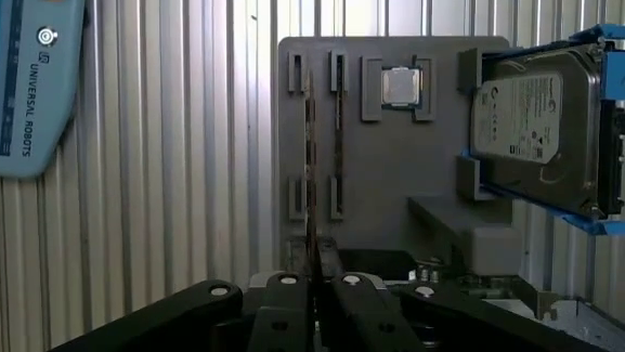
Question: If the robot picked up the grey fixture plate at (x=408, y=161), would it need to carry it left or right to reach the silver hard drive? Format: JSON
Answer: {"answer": "right"}

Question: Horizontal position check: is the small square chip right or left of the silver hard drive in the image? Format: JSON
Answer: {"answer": "left"}

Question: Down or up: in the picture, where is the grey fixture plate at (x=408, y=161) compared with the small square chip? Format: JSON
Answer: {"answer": "down"}

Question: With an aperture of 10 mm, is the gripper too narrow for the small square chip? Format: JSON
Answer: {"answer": true}

